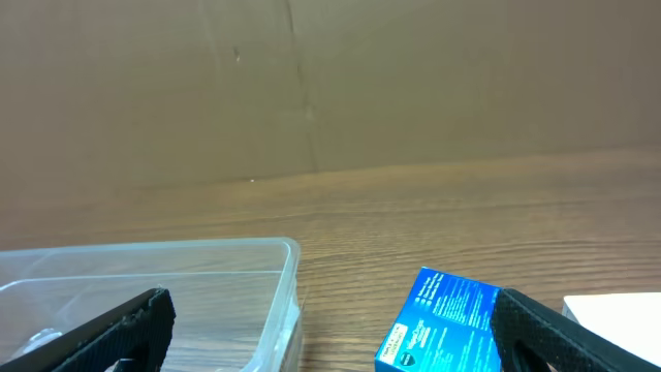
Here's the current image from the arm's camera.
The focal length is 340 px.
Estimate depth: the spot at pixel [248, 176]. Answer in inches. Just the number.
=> 26.3
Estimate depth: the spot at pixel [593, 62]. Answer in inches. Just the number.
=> 20.1
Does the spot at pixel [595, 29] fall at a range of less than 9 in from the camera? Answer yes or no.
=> No.
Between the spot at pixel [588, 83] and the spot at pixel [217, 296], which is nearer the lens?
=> spot at pixel [217, 296]
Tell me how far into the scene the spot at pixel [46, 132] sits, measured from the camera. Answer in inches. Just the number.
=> 26.1
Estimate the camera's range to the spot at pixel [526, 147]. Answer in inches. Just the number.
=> 23.0
